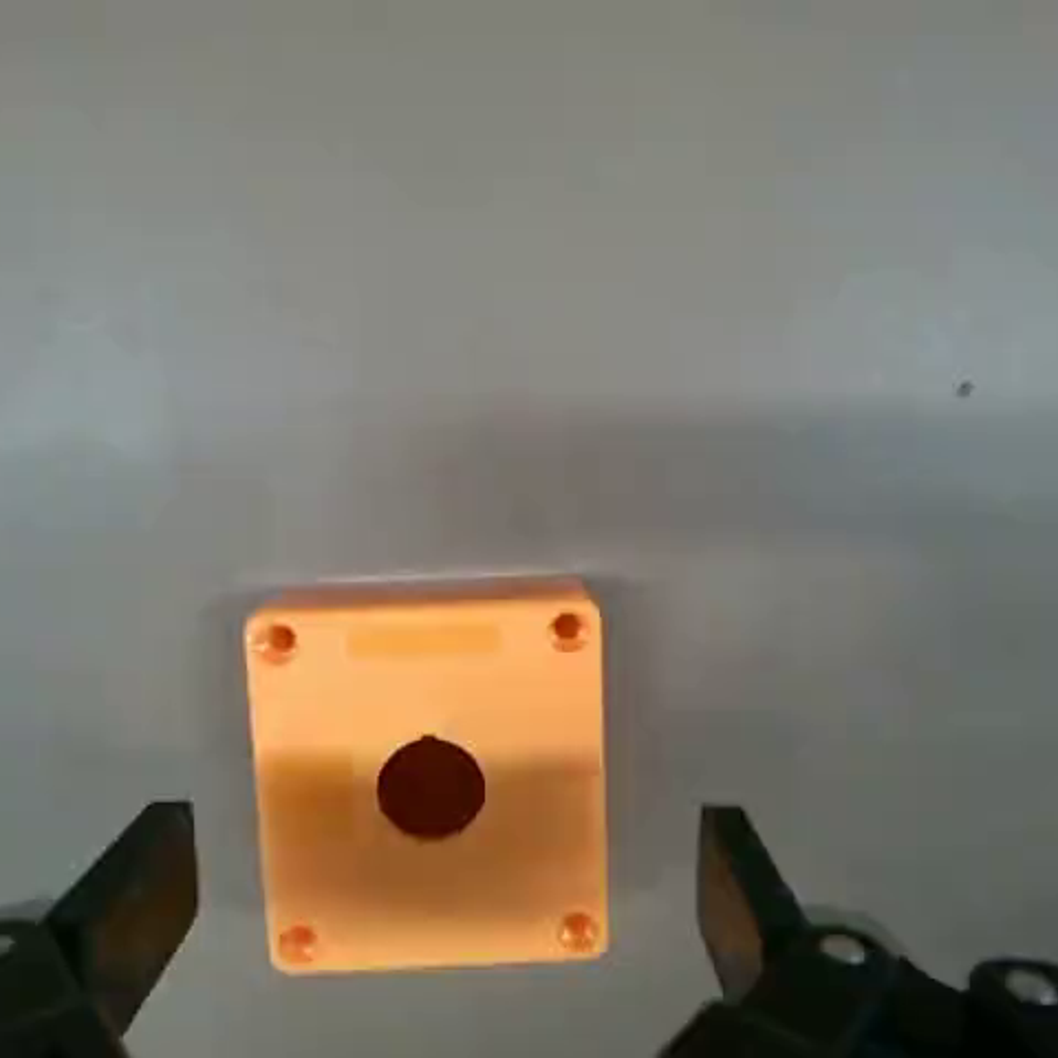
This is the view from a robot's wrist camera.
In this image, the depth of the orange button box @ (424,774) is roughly 17 cm.
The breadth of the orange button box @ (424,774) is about 7 cm.
